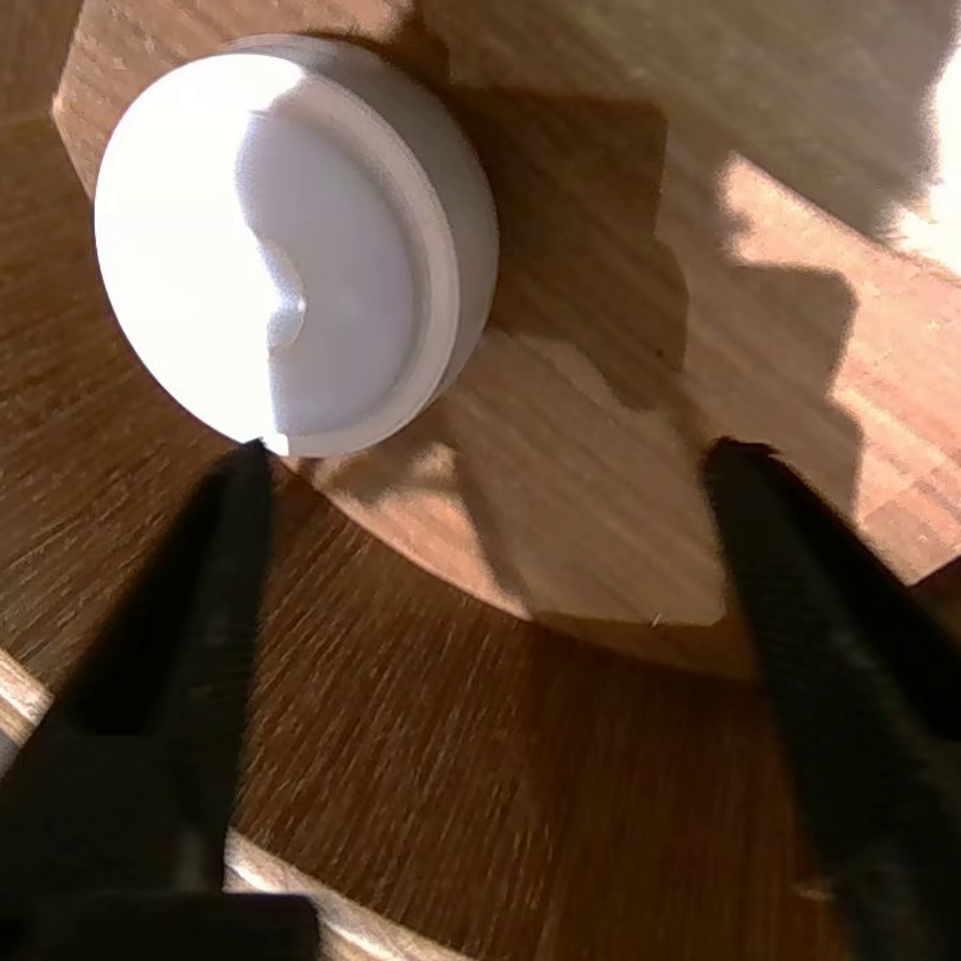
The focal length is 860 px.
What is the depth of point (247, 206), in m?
0.152
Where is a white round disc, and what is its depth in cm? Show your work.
Position in the image: (295, 240)
Opposite edges: (182, 64), (414, 419)
Size in pixels = sqrt((414 - 182)^2 + (419 - 64)^2) = 424 px
Real size: about 7.4 cm
Distance from the camera = focal length * real size / size in pixels = 860 * 7.4 / 424 = 15.0 cm
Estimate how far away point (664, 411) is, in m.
0.201
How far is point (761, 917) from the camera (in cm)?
18.3
